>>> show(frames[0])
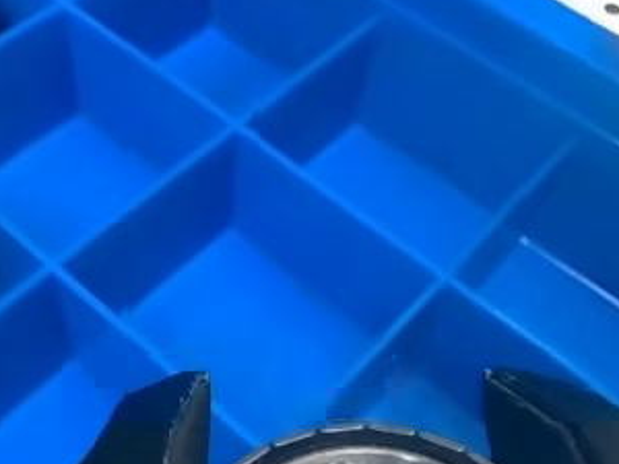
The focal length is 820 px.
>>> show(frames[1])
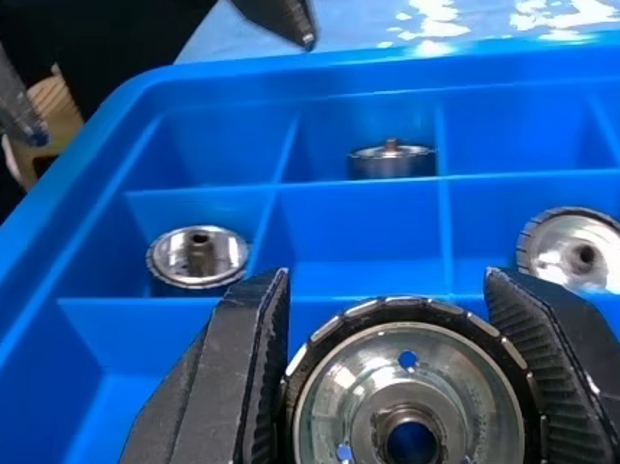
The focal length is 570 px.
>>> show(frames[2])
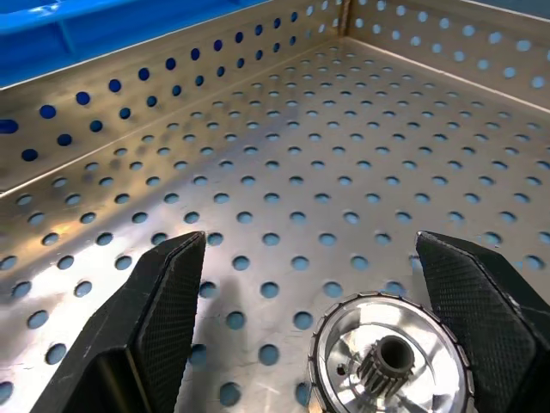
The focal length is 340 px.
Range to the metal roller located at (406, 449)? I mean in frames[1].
The camera is 7.5 cm from the metal roller located at (406, 449).

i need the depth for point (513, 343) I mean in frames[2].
It's roughly 6.2 cm from the lens.

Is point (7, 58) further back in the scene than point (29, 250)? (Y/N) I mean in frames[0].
Y

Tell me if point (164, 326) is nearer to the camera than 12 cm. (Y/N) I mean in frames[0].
N

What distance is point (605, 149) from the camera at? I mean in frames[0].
Around 18.1 cm.

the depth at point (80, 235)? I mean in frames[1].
Point (80, 235) sits about 18.1 cm away.

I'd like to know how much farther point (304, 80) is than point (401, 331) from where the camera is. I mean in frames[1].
That's about 13.5 cm.

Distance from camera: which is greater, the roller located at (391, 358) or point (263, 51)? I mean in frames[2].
Farther: point (263, 51)

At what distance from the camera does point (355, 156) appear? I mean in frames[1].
Point (355, 156) sits about 21.1 cm away.

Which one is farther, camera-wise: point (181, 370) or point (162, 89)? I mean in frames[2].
Point (162, 89) is the farther one.

